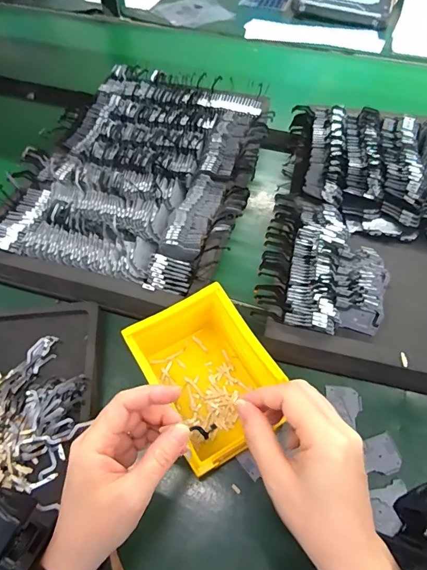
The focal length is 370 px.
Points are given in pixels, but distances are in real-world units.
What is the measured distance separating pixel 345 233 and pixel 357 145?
0.519ft

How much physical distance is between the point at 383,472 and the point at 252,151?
0.411 meters

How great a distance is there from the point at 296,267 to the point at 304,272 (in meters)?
0.011

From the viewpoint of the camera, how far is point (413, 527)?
236 mm

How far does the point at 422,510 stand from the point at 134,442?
0.639 ft

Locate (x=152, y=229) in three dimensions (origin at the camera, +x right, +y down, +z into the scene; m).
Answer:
(-0.073, -0.067, 0.447)

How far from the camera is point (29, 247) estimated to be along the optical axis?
16.52 inches

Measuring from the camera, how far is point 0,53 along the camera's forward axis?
1.402m

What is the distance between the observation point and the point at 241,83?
59.5cm

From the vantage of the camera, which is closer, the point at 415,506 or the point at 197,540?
the point at 415,506

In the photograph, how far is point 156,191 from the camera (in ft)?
1.581

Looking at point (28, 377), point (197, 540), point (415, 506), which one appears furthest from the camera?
point (28, 377)

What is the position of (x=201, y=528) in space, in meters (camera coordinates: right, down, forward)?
(-0.010, 0.214, 0.324)

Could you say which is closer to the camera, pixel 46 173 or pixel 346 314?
pixel 346 314

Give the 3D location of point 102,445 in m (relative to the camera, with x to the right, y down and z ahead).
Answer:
(-0.069, 0.100, 0.229)

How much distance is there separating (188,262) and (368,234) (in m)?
0.229

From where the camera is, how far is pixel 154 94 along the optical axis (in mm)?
582

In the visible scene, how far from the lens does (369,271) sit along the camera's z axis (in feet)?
1.332

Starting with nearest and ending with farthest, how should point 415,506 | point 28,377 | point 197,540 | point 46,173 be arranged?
1. point 415,506
2. point 197,540
3. point 28,377
4. point 46,173

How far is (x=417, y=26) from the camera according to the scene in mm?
806

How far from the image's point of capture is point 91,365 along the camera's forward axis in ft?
1.231

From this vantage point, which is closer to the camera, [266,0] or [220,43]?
[220,43]

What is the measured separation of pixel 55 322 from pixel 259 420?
10.51 inches
